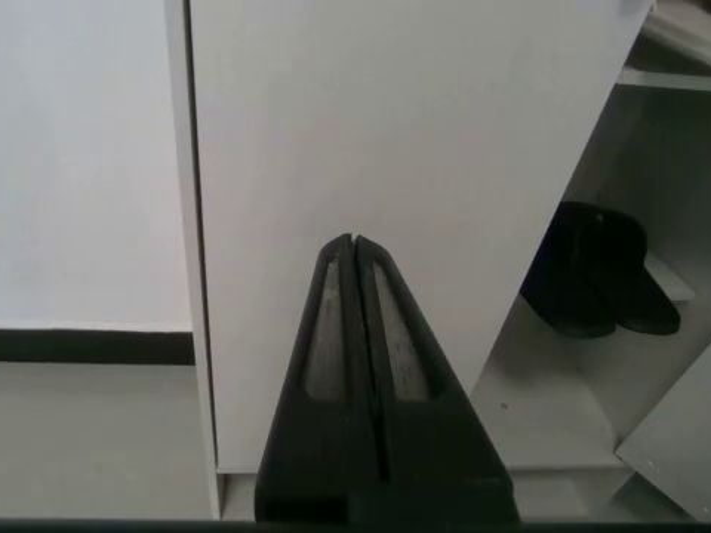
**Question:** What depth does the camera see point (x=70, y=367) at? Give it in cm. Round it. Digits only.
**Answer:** 69

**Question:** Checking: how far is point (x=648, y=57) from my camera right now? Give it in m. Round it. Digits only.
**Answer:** 0.33

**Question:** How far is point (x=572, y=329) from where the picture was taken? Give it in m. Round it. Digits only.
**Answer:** 0.42

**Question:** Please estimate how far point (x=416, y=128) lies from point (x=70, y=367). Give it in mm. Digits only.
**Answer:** 665

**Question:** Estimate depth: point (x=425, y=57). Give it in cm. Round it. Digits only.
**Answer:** 25

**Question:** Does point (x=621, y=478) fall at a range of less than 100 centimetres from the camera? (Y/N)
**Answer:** Y

